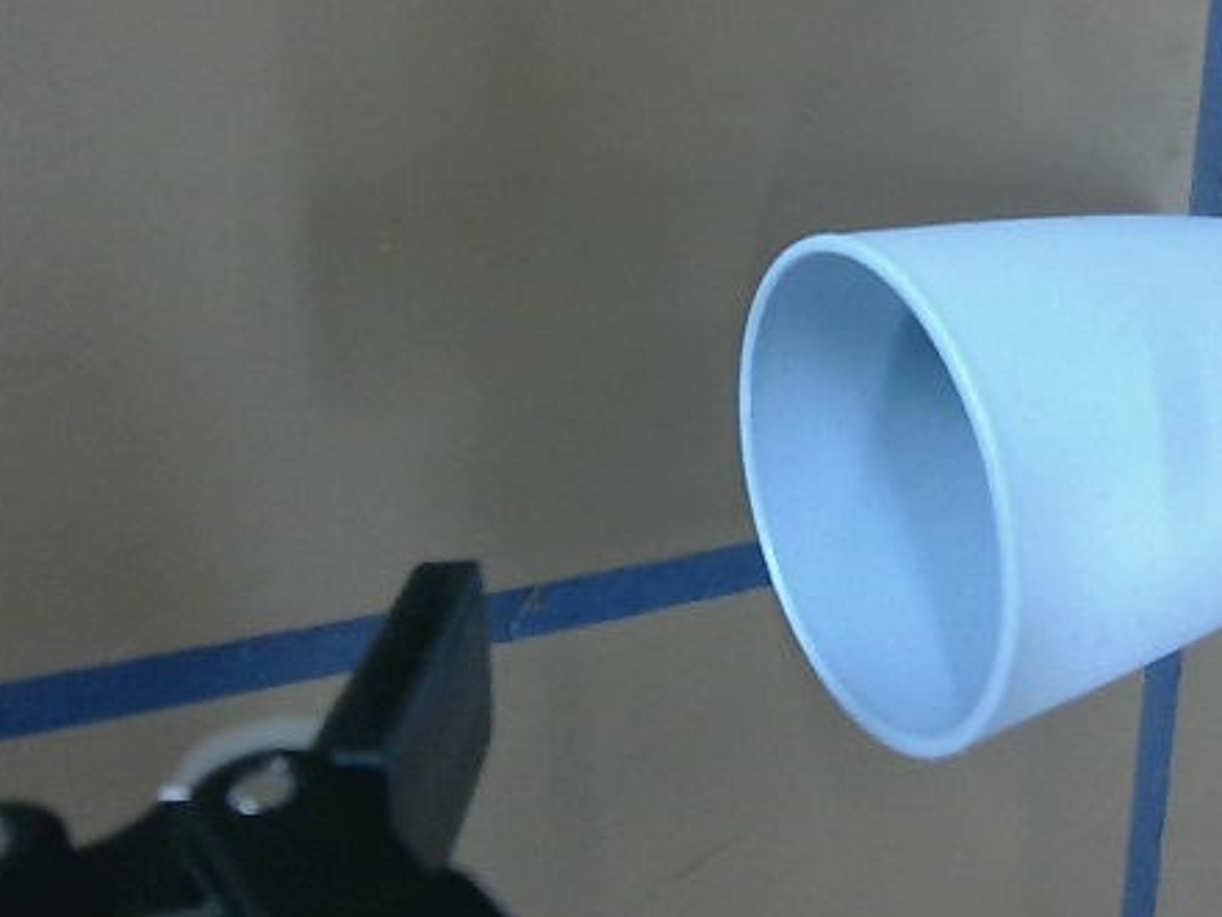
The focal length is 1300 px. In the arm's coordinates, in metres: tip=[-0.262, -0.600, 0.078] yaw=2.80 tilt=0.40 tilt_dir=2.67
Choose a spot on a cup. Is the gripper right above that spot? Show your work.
Cup: pixel (1043, 439)
Spot straight below the gripper: (677, 394)
Gap right in the image ≈ 0.025 m
Gap up in the image ≈ 0.015 m (as if seen from straight overhead; perspective puts the point's pixel below the landing spot)
Image right, in the arm's axes = (cos(yaw), sin(yaw)) = (cos(2.80), sin(2.80)) = (-0.942, 0.335)
Image up, in the arm's axes = (-sin(yaw), cos(yaw)) = (-0.335, -0.942)
Move = gap right · image right + gap up · image up = 0.025 · (-0.942, 0.335) + 0.015 · (-0.335, -0.942) = (-0.029, -0.006) m
Goal = tip + move = (-0.262, -0.600) + (-0.029, -0.006) = (-0.291, -0.606) m
Distance to move = √((-0.029)² + (-0.006)²) = 0.030 m
Lined up (within 0.02 m)? 0.030 ≥ 0.02, so no
